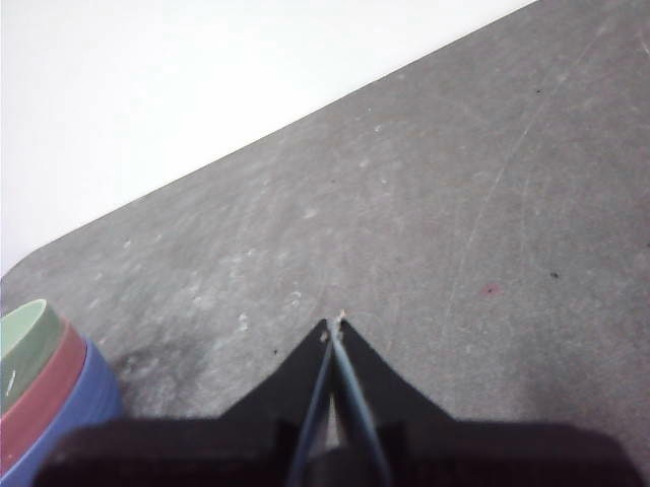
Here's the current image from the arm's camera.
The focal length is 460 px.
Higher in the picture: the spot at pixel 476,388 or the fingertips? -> the fingertips
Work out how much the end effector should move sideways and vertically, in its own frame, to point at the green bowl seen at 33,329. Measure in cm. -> left 18.4 centimetres and down 8.0 centimetres
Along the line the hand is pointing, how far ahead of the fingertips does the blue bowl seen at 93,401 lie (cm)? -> 13.3 centimetres
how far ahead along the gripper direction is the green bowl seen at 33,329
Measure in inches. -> 5.1 inches
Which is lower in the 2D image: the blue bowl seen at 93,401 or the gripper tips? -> the blue bowl seen at 93,401
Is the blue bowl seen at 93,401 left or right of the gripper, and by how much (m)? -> left 0.159 metres
